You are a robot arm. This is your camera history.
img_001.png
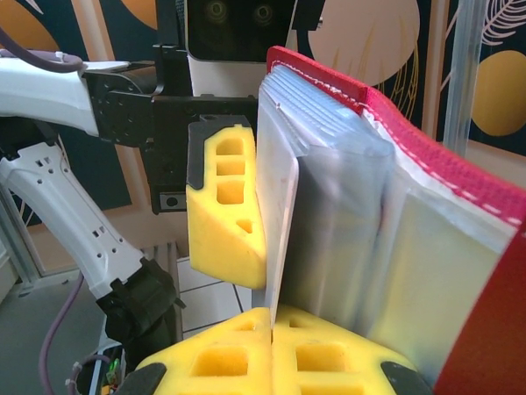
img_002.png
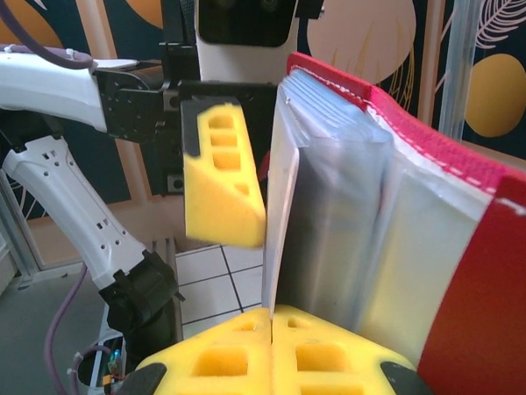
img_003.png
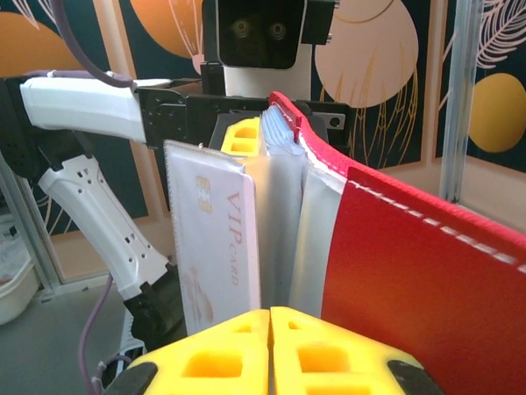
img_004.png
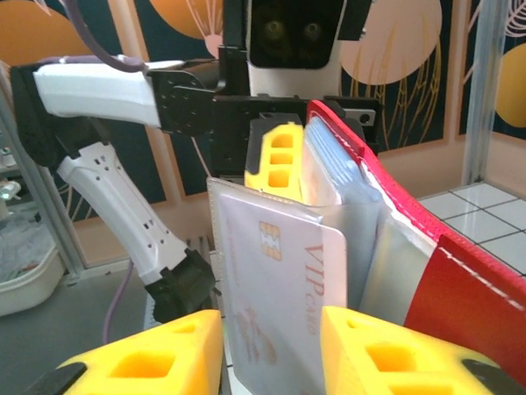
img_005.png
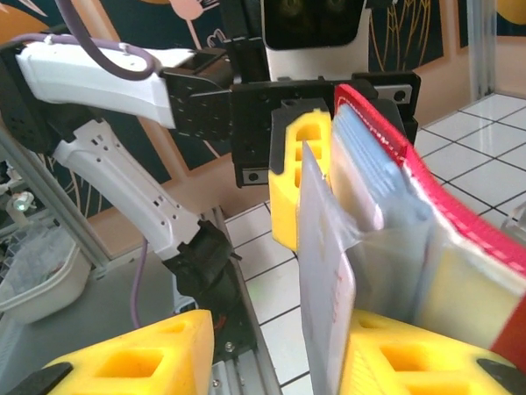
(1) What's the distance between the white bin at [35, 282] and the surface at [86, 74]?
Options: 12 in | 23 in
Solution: 23 in
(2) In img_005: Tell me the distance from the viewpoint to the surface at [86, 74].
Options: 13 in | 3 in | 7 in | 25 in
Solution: 13 in
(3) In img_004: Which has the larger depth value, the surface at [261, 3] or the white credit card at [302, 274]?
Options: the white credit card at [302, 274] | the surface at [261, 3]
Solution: the surface at [261, 3]
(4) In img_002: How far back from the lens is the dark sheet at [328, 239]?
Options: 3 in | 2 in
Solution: 3 in
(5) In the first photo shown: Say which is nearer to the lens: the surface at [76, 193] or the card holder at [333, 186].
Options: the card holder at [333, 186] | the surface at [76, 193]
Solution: the card holder at [333, 186]
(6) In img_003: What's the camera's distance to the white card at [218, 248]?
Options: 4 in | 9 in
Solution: 4 in
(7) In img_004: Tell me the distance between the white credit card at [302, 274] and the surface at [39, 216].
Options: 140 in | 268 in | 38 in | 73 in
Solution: 38 in
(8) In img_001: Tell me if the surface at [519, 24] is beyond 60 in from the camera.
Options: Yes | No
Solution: No
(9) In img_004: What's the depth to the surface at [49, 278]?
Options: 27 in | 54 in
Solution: 27 in
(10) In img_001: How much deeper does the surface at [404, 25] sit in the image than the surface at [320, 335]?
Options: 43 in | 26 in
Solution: 26 in
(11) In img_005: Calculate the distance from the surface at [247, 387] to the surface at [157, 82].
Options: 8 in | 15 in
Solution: 15 in
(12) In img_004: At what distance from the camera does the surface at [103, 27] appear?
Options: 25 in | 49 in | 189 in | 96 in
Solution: 25 in
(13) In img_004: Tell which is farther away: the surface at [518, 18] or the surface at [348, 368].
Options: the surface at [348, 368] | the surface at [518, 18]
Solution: the surface at [518, 18]
